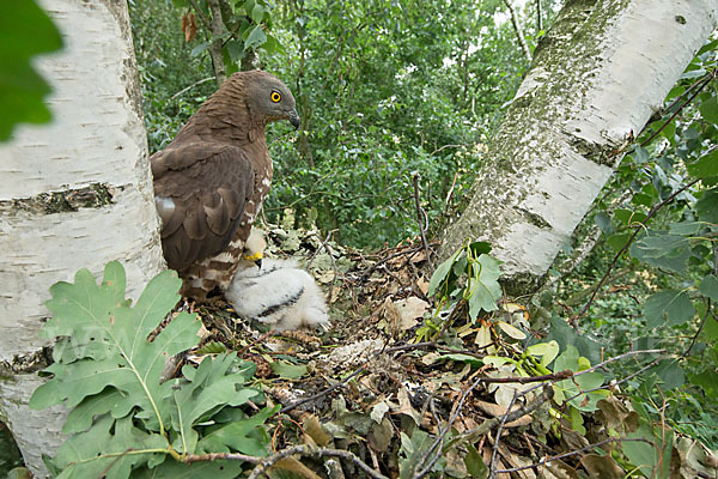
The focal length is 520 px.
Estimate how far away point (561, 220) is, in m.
0.61
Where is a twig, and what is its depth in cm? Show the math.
Pixel: (576, 453)
Endpoints: (497, 472), (652, 441)
Apparent size = √((652 - 497)² + (472 - 441)²) = 158 px
True size ≈ 12.9 cm
Depth = focal length · true size / apparent size = 520 · 12.9 / 158 = 42.5 cm
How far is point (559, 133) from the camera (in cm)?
60.9
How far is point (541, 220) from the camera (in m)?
0.61
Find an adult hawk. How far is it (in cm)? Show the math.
Pixel: (217, 179)
Endpoints: (183, 291), (255, 71)
Apparent size = √((255 - 183)² + (291 - 71)²) = 231 px
True size ≈ 36.8 cm
Depth = focal length · true size / apparent size = 520 · 36.8 / 231 = 82.8 cm
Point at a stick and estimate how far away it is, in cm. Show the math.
Pixel: (421, 220)
Endpoints: (414, 174), (432, 272)
Apparent size = √((432 - 414)² + (272 - 174)²) = 100 px
True size ≈ 14.3 cm
Depth = focal length · true size / apparent size = 520 · 14.3 / 100 = 74.4 cm
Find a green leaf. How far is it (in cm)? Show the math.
Pixel: (116, 341)
Endpoints: (71, 426), (165, 271)
Apparent size = √((165 - 71)² + (426 - 271)²) = 181 px
True size ≈ 14.4 cm
Depth = focal length · true size / apparent size = 520 · 14.4 / 181 = 41.4 cm
